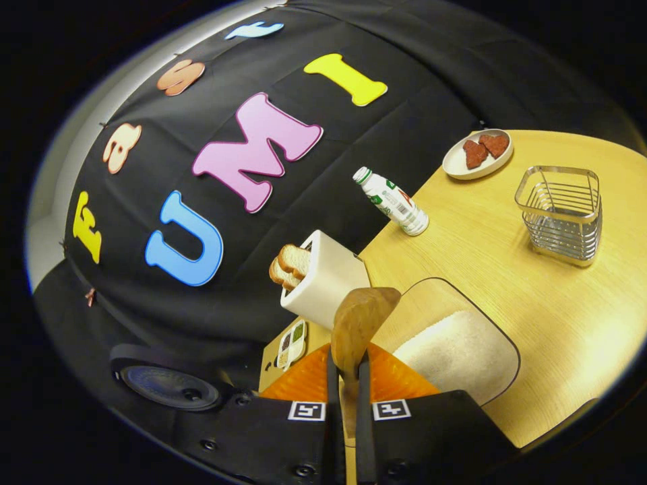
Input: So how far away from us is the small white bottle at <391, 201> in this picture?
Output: 41.1cm
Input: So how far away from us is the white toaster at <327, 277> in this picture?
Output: 37.4cm
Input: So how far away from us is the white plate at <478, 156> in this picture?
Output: 37.6cm
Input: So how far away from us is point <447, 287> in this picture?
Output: 29.1cm
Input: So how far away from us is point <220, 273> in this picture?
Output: 68.7cm
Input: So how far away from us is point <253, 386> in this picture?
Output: 71.2cm
